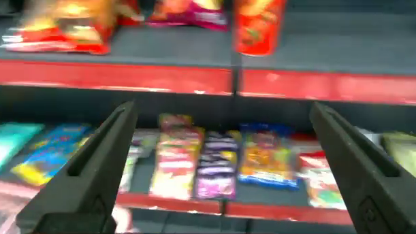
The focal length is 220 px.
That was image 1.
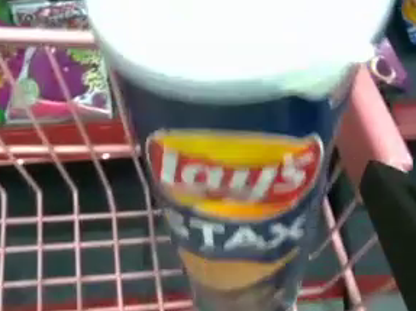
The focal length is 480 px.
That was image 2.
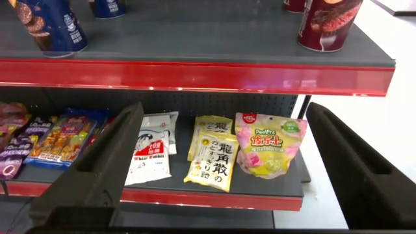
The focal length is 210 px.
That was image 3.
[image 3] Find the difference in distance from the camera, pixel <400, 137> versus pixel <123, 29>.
991 millimetres
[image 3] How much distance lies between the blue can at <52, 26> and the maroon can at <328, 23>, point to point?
361 millimetres
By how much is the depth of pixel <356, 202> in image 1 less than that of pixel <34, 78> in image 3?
226 millimetres
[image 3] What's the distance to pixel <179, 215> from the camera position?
954 millimetres
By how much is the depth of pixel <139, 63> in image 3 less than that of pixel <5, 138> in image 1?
442 millimetres
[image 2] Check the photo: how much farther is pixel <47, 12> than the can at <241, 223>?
387 millimetres
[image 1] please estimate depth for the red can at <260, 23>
330 millimetres
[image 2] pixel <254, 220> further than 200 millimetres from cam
No
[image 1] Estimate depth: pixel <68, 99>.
794 millimetres
